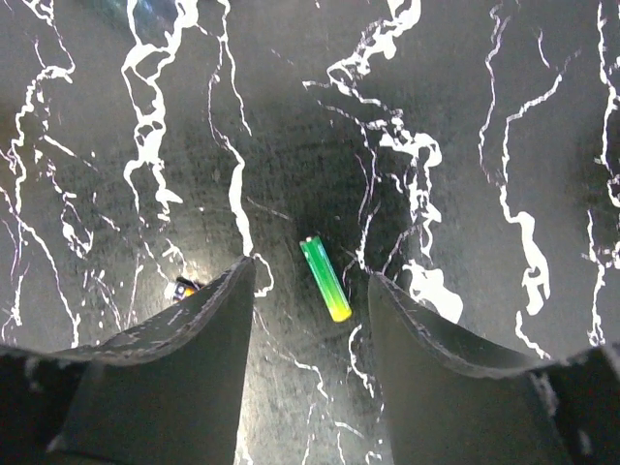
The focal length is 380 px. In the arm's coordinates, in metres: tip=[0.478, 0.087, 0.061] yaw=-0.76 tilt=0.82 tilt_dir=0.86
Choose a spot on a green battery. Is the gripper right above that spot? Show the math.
Green battery: pixel (313, 249)
Going straight down, the gripper lands at: (314, 271)
Offset right in the image ≈ 0.000 m
Offset up in the image ≈ 0.011 m
Image right, in the arm's axes = (cos(yaw), sin(yaw)) = (cos(-0.76), sin(-0.76)) = (0.725, -0.689)
Image up, in the arm's axes = (-sin(yaw), cos(yaw)) = (0.689, 0.725)
Move = offset right × image right + offset up × image up = 0.000 × (0.725, -0.689) + 0.011 × (0.689, 0.725) = (0.008, 0.008) m
Target = tip + move = (0.478, 0.087) + (0.008, 0.008) = (0.486, 0.095) m
Distance to move = √(0.008² + 0.008²) = 0.011 m
Lined up (within 0.02 m)? 0.011 < 0.02, so yes
